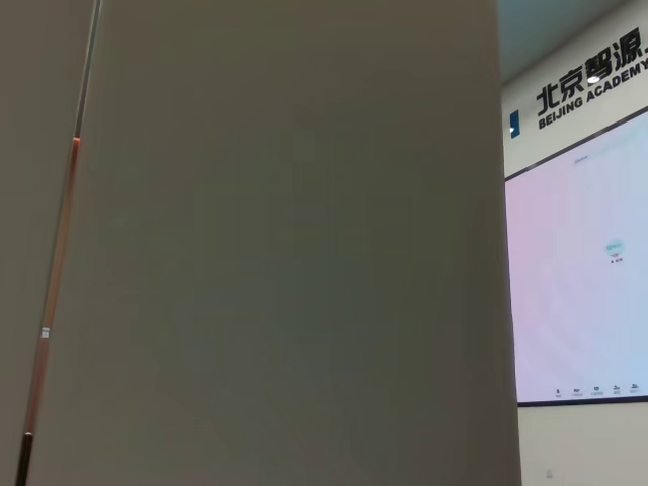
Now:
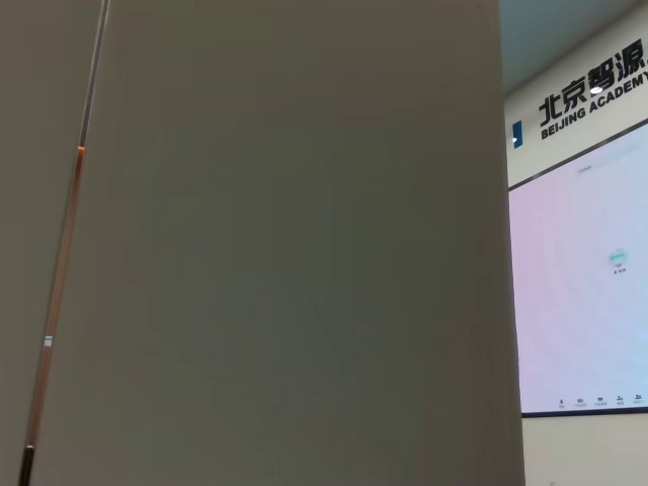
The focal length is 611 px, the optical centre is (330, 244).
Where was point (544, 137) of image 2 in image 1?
[541, 126]
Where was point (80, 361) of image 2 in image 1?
[77, 351]
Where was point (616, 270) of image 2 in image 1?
[612, 260]
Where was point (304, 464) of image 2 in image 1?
[301, 451]
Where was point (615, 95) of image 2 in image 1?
[612, 84]
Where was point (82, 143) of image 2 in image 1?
[77, 134]
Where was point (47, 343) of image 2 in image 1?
[44, 335]
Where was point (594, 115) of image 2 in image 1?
[591, 105]
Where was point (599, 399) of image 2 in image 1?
[596, 388]
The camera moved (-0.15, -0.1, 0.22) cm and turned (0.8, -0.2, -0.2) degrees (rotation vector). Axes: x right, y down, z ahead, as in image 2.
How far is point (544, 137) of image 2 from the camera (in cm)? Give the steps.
Match in image 1: (541, 126)
Lens distortion: small
Corrected for the turn = (541, 126) rotated by (-0.8, 0.2, 0.2) degrees = (543, 135)
Shift in y = 135 − 137 = -2 px, too small to triangulate
Depth by eye ≈ 610.4 cm
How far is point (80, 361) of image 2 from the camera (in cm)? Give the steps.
Match in image 1: (77, 351)
Lens distortion: small
Corrected for the turn = (77, 351) rotated by (-0.8, 0.2, 0.2) degrees = (78, 359)
Shift in x = 78 − 80 = -2 px, too small to triangulate
Depth by eye ≈ 40.7 cm
